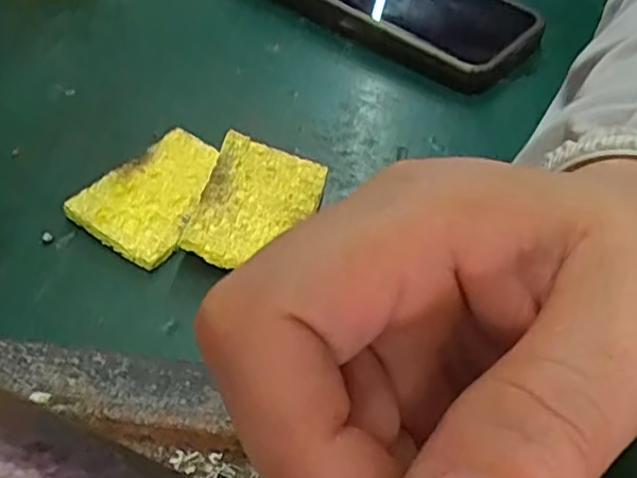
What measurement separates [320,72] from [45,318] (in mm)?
167

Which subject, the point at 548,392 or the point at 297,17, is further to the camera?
the point at 297,17

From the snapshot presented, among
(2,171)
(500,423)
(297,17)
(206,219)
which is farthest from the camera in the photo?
(297,17)

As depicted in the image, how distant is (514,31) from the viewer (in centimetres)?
35.4

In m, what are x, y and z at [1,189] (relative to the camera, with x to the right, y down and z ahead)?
(-0.109, -0.017, 0.233)

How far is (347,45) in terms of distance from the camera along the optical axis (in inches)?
12.56

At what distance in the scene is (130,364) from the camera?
0.18 m

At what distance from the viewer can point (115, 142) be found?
0.839ft

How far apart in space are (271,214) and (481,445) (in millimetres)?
146

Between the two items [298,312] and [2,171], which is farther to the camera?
[2,171]

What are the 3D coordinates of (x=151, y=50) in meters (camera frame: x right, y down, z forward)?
(-0.075, -0.084, 0.303)

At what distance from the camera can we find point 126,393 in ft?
0.56

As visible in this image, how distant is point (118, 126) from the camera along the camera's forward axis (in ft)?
0.86

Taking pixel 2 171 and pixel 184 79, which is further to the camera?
pixel 184 79

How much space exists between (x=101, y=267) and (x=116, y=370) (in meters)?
0.05

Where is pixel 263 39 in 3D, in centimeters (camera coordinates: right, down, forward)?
(-2.5, -9.2, 31.4)

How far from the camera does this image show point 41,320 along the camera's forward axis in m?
0.20

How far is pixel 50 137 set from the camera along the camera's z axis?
254mm

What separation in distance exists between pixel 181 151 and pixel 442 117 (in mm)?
111

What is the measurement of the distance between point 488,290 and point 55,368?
0.12 meters

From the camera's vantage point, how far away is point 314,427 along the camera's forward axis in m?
0.09

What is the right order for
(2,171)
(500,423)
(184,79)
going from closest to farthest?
(500,423) < (2,171) < (184,79)
